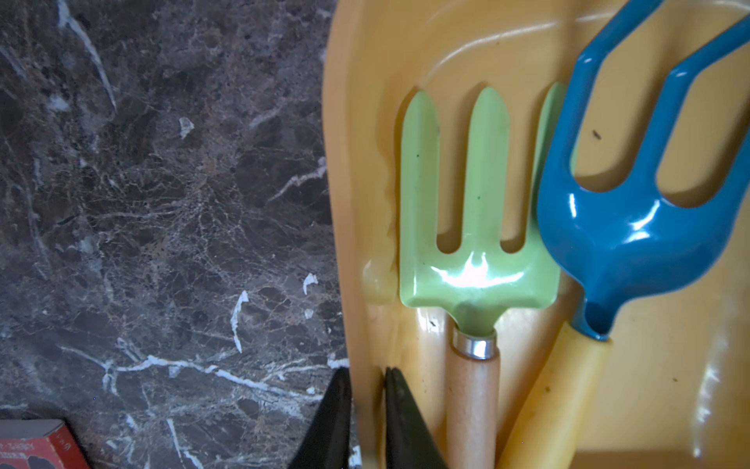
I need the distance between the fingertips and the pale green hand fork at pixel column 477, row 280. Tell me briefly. About 0.064 metres straight-line.
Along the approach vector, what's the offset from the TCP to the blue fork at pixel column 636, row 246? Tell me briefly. 0.028 metres or so.
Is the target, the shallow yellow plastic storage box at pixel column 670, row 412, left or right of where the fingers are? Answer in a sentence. I'm going with right.
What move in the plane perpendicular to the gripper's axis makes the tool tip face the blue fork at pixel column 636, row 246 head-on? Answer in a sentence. It needs 0.107 metres right and 0.037 metres up.
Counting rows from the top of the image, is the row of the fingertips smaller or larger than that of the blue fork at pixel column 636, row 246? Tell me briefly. The row number is larger for the fingertips.
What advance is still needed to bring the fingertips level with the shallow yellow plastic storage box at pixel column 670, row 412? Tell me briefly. 0.013 metres ahead.
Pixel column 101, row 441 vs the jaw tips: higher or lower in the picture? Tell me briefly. Pixel column 101, row 441 is lower in the picture.
